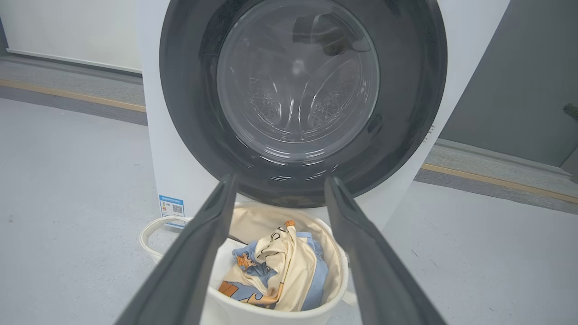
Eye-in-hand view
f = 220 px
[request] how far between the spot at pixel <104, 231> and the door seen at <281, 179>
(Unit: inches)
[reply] Somewhere around 22.4 in.
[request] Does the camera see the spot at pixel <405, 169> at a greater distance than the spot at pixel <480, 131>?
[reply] No
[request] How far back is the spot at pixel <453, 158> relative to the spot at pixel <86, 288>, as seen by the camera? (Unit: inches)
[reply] 32.0 in more distance.
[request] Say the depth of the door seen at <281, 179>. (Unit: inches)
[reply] Looks like 19.4 in.
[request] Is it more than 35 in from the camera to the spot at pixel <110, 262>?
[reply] No
